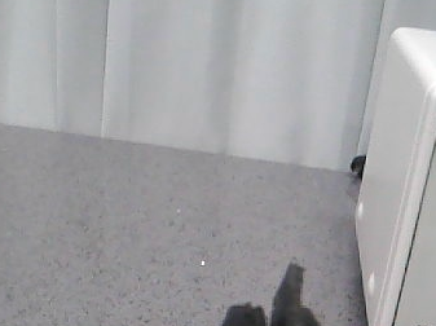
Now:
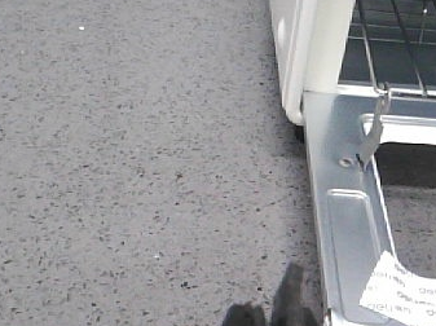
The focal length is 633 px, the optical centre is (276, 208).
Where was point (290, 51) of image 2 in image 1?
[380, 300]
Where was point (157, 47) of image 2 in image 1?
[262, 282]
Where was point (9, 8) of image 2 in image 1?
[147, 243]
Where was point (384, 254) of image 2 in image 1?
out of view
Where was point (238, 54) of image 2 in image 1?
[330, 293]
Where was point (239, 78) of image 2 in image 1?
[331, 314]
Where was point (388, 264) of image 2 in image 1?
out of view
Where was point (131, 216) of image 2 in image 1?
out of view
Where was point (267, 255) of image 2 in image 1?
out of view
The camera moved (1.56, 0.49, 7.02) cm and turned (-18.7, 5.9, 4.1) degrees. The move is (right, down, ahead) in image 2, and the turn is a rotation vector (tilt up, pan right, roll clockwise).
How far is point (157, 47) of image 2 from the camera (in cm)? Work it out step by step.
Same point in image 1: (262, 282)
Lens distortion: small
With the camera's turn undone = (262, 282) rotated by (18.7, -5.9, -4.1) degrees = (193, 76)
Shift in x = 193 - 157 = 36 px
Pixels from centre = 193 - 276 = -83 px
Depth = (focal length · move right - pixels from centre · move ahead) / shift = (633 · 1.56 - (-83) · 7.02) / 36 = (987.48 - (-582.66)) / 36 = 1570.14 / 36 = 43.6 cm
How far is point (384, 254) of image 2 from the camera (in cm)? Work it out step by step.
Same point in image 1: out of view, so can't triangulate
Depth ≈ 25.3 cm
